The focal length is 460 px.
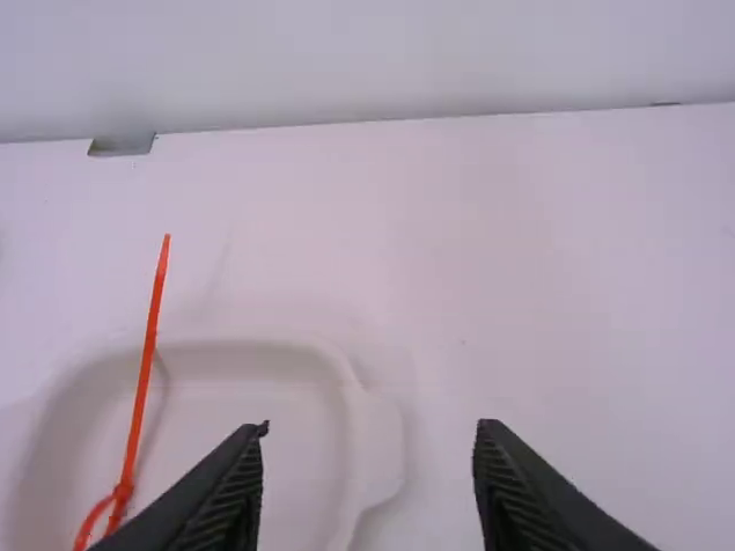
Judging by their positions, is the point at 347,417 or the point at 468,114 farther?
the point at 468,114

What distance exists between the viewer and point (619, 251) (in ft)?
1.202

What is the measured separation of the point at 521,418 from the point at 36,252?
1.353 ft

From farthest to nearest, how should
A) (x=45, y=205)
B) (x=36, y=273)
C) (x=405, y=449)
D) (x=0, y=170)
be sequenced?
1. (x=0, y=170)
2. (x=45, y=205)
3. (x=36, y=273)
4. (x=405, y=449)

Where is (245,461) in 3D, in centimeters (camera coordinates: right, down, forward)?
(-2.2, 3.4, 8.2)

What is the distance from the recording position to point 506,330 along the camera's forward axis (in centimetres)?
32.8

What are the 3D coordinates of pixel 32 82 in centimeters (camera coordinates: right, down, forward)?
(-33.3, -19.2, 45.1)

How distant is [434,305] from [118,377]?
8.80 inches

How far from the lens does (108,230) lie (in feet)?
1.315

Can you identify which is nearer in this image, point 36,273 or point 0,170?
point 36,273

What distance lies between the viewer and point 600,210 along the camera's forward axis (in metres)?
0.395

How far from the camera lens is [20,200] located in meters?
0.428

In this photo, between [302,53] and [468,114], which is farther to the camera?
[468,114]

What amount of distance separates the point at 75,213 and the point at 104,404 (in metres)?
0.209

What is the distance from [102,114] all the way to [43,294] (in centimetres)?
22.2

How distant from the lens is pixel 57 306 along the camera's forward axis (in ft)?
1.165

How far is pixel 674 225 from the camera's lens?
0.382 meters

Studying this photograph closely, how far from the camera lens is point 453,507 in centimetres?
26.1

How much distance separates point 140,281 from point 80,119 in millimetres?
242

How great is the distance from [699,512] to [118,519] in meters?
0.335

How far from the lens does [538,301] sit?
34.2 cm

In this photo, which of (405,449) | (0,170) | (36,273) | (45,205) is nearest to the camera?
(405,449)

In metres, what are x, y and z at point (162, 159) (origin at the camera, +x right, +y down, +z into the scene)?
(-0.206, -0.117, 0.456)
